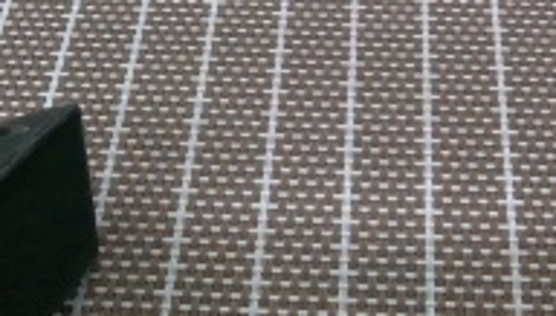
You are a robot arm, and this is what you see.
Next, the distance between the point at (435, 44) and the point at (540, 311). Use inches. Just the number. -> 1.9
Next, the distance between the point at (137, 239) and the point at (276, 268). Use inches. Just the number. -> 0.9
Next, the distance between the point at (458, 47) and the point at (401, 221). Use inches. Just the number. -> 1.3
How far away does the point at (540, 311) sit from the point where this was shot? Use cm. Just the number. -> 9.2
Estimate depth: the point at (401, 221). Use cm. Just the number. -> 9.8
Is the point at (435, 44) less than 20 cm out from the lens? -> Yes.
